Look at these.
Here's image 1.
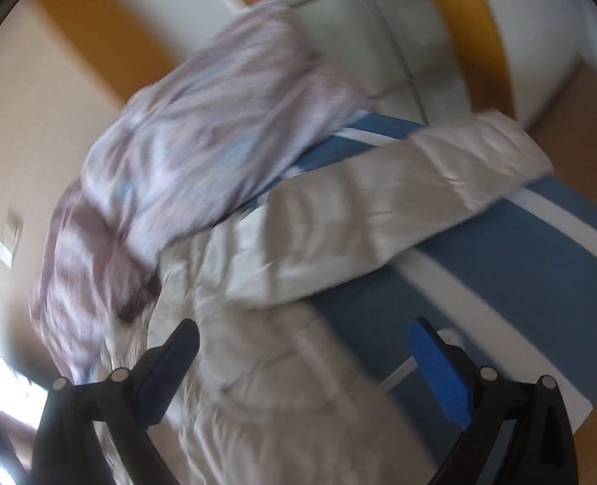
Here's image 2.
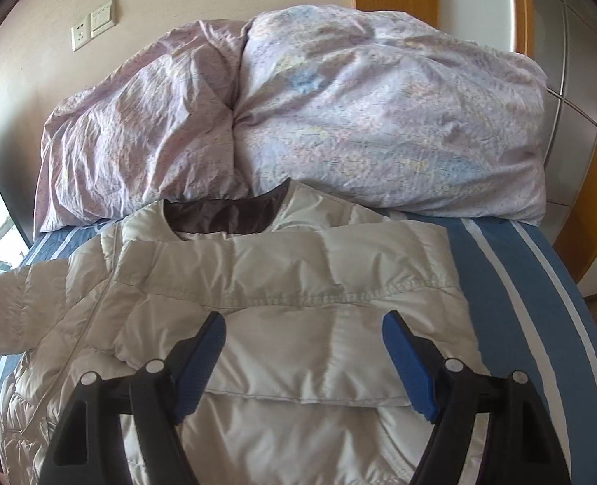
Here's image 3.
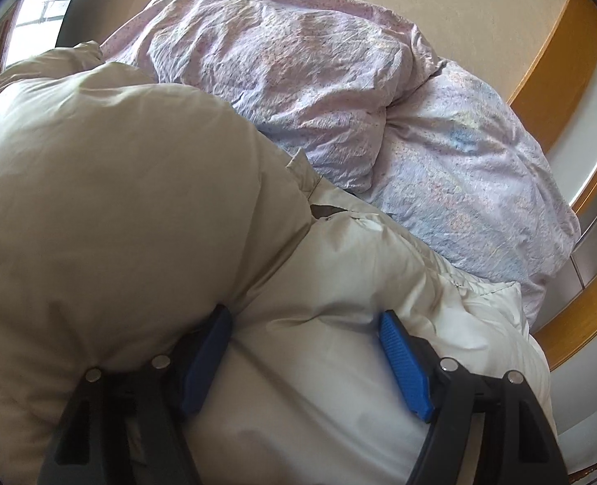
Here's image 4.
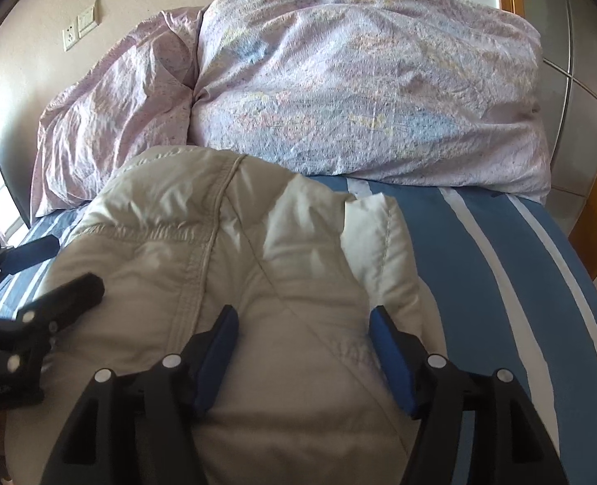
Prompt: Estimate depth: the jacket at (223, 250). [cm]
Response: 13.5 cm

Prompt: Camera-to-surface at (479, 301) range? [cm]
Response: 17.0 cm

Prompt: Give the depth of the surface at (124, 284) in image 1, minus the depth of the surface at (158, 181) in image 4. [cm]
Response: 29.5 cm

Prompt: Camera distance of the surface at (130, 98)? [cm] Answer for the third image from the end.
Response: 31.2 cm

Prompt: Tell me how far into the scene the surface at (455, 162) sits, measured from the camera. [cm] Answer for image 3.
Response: 35.1 cm

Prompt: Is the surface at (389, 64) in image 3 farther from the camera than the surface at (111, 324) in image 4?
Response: yes

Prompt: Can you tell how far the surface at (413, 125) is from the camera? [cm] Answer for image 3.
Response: 35.4 cm

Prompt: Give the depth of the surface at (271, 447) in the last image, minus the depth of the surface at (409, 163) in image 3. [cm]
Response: -28.0 cm

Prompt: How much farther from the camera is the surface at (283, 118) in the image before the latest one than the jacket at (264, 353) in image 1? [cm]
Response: 12.0 cm

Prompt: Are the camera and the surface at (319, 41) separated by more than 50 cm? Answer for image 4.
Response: no

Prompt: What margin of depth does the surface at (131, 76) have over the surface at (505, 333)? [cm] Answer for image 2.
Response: 11.9 cm

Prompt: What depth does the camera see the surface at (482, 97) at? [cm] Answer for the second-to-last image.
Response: 29.0 cm

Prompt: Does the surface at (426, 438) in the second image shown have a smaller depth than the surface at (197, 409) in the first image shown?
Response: yes

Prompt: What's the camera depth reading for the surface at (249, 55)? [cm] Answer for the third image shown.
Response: 27.9 cm

